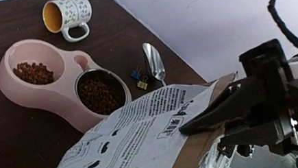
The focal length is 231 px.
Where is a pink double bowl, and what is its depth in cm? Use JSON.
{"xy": [54, 98], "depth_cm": 42.5}
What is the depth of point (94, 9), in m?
0.81
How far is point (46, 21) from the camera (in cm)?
60.7
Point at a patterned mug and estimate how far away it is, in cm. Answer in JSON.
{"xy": [68, 14], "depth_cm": 57.6}
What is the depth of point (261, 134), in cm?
15.6
